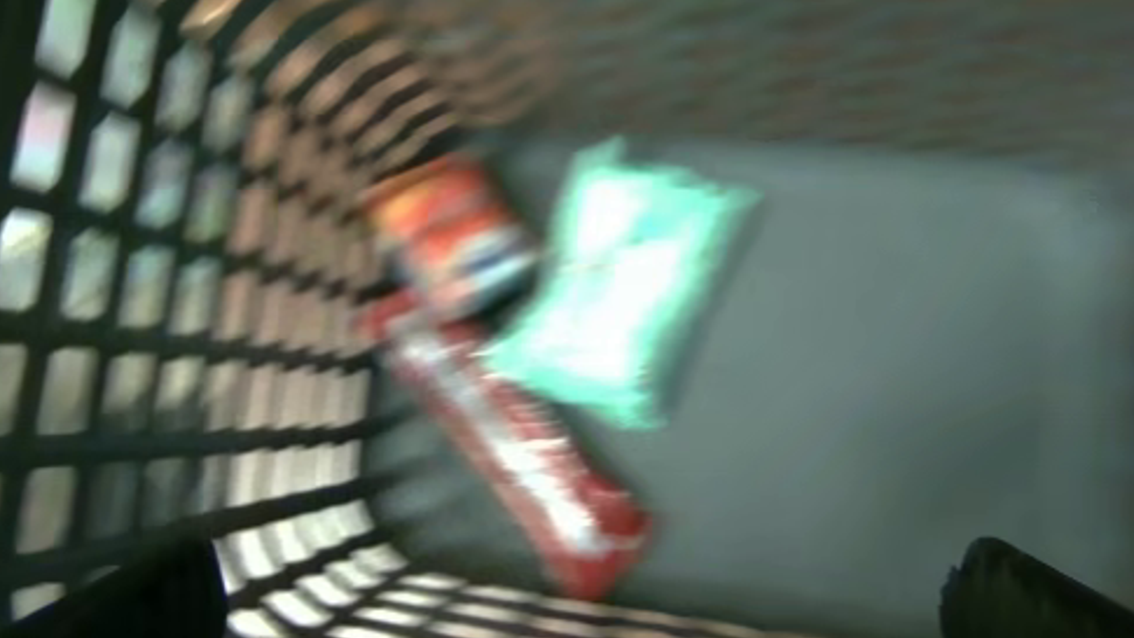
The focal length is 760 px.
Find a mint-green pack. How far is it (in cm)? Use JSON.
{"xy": [648, 218], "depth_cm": 36.4}
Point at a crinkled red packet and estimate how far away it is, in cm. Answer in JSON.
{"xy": [585, 524], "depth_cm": 35.5}
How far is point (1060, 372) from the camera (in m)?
0.35
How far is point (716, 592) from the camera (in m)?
0.36
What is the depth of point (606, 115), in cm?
36.2
